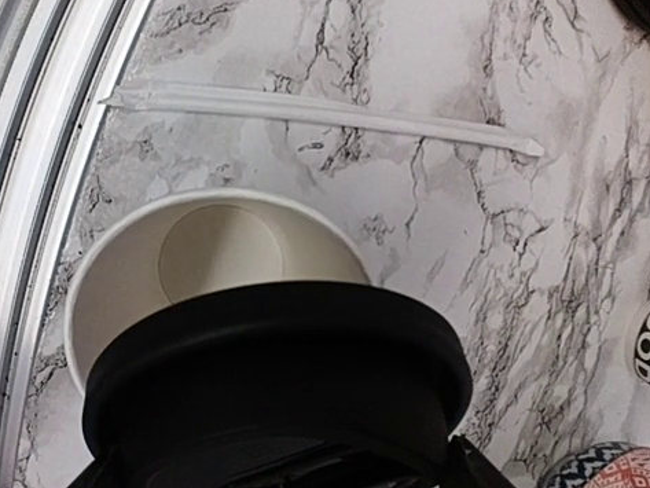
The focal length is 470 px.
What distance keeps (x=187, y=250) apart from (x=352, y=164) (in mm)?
92

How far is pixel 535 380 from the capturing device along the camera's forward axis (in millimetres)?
288

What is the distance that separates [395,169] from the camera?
24.1 cm

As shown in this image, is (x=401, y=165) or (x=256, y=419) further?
(x=401, y=165)

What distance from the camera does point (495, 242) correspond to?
10.30 inches

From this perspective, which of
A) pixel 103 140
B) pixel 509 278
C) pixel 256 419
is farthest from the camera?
pixel 509 278

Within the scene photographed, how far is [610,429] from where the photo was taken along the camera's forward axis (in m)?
0.321

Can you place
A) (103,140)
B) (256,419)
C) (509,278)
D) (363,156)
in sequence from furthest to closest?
(509,278) → (363,156) → (103,140) → (256,419)

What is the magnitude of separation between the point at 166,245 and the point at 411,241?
0.411 ft

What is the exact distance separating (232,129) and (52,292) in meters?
0.123

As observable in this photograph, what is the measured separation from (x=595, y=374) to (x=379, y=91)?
0.833 feet

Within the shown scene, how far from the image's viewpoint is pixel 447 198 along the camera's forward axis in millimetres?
250

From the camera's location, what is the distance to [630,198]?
28.4cm

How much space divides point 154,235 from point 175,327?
0.492 ft

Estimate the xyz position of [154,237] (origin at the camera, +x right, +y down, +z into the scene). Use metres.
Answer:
(-0.079, -0.003, 0.209)

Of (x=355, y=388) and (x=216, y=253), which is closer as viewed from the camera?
(x=355, y=388)

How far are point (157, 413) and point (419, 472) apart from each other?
0.053 metres

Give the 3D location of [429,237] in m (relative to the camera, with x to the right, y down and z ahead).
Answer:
(0.056, -0.004, 0.251)

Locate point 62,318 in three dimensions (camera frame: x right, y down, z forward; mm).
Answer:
(-133, 39, 214)

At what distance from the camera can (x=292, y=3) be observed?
0.704ft

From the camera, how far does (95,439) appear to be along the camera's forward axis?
8.0 cm

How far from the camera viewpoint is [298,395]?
0.068 metres

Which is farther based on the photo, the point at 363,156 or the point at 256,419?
the point at 363,156
